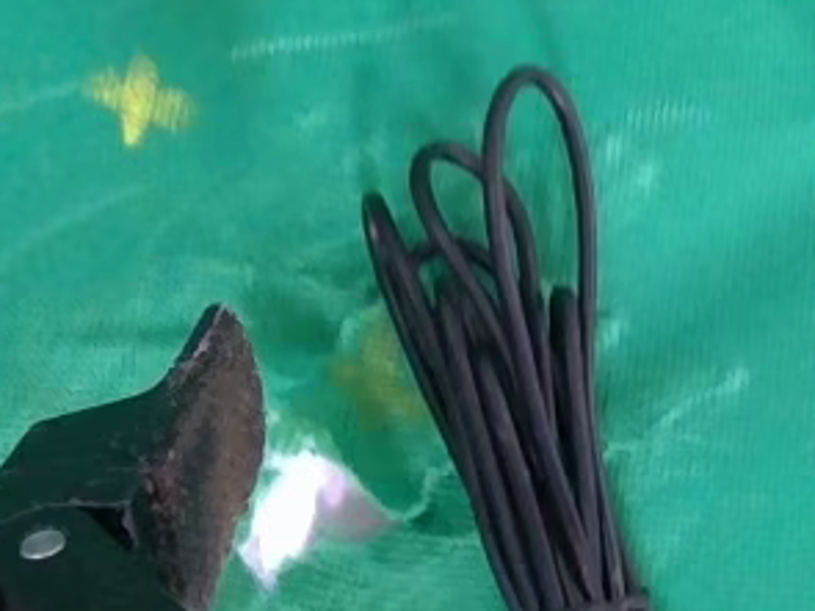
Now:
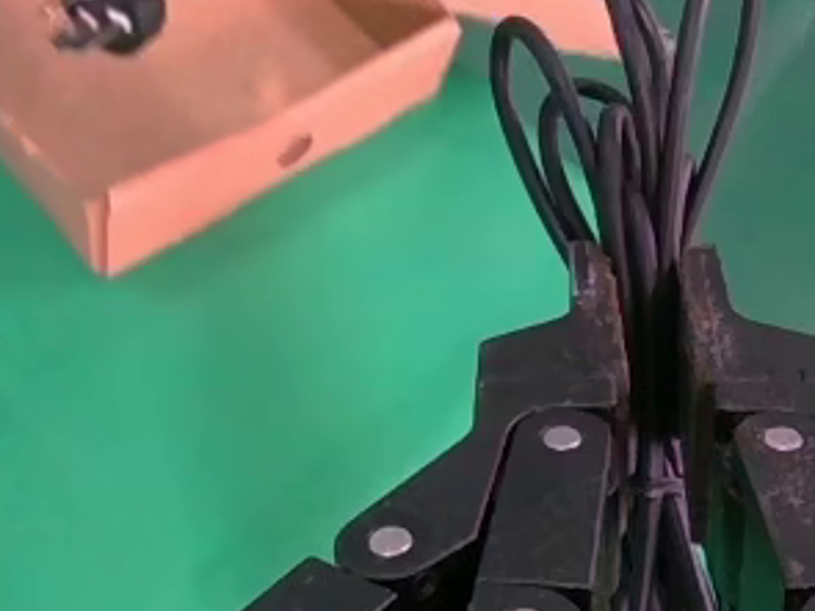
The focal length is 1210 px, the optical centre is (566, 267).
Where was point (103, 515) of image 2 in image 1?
out of view
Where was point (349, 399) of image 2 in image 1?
out of view
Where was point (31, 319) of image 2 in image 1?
out of view
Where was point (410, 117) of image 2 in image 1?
out of view
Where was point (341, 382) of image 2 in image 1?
out of view
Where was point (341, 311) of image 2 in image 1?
out of view
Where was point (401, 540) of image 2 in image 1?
on the gripper
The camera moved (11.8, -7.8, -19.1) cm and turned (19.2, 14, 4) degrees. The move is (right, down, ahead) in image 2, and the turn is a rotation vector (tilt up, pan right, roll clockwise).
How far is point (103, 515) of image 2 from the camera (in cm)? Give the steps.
In image 1: out of view, so can't triangulate
Estimated depth ~ 41.7 cm
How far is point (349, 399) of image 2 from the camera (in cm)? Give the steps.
In image 1: out of view, so can't triangulate
Estimated depth ~ 47.6 cm
